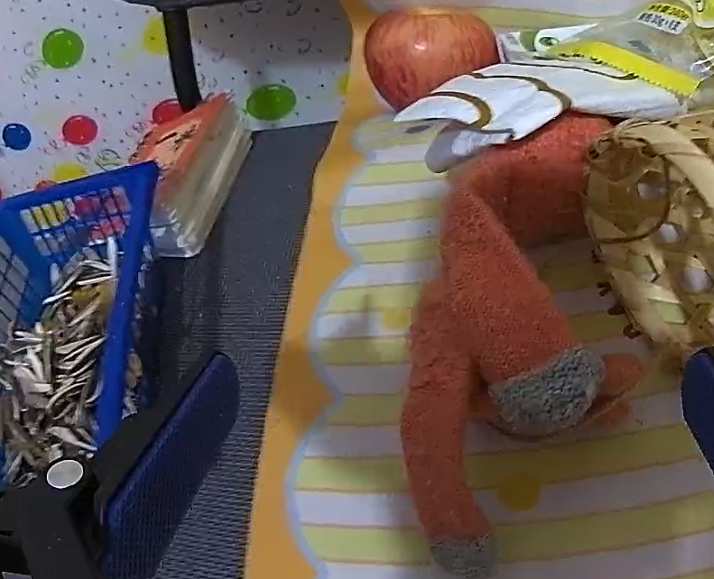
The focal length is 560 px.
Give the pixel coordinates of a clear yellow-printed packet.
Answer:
(698, 22)

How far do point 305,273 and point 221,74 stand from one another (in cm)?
33.1

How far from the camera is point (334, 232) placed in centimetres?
27.4

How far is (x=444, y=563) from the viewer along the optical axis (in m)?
0.155

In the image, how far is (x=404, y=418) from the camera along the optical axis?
6.39 inches

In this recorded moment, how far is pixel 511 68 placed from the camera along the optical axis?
0.209m

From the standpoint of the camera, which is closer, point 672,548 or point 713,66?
point 672,548

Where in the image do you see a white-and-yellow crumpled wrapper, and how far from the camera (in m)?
(579, 82), 0.181 m

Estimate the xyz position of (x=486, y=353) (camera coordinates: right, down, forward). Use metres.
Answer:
(0.034, 0.018, 0.148)

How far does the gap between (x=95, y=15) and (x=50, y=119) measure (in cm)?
14.0

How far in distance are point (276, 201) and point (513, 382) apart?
197 millimetres

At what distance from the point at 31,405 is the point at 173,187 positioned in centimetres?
13.4

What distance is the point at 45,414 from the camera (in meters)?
0.196

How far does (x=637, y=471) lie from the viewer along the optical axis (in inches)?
6.31

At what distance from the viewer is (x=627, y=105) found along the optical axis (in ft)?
0.572

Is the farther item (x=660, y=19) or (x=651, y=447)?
(x=660, y=19)

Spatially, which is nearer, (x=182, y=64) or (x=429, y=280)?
(x=429, y=280)

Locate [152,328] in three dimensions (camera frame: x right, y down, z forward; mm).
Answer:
(-96, 21, 248)

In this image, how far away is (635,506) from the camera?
0.154 meters
